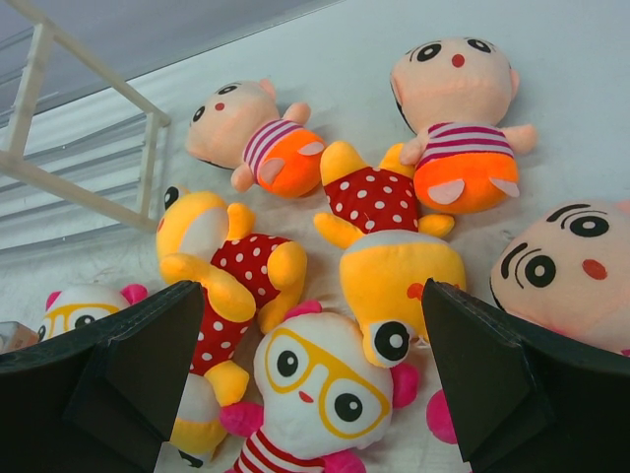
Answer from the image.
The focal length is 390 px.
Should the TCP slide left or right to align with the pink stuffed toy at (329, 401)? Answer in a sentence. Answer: With respect to the fingers, the pink stuffed toy at (329, 401) is located on the right.
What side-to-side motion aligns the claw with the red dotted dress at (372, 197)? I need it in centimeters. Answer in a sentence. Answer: Compared with the fingertips, the red dotted dress at (372, 197) sits off to the side by 5.6 cm to the right.
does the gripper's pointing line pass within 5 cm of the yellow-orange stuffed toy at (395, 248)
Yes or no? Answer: No.
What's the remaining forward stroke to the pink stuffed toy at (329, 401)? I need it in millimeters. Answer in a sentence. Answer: Only counting the approach direction, the pink stuffed toy at (329, 401) is forward of the fingertip plane by 8 mm.
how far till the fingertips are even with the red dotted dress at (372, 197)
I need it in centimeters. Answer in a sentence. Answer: To be level with the red dotted dress at (372, 197), the gripper must still advance 16.6 cm.
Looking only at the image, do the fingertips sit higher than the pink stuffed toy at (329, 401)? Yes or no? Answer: Yes.
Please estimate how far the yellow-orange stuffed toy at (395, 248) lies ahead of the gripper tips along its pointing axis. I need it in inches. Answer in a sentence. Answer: Counting only the direction the gripper points, the yellow-orange stuffed toy at (395, 248) is ahead of the jaw tips by 4.0 in.
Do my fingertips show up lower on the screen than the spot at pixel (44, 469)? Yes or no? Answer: No.
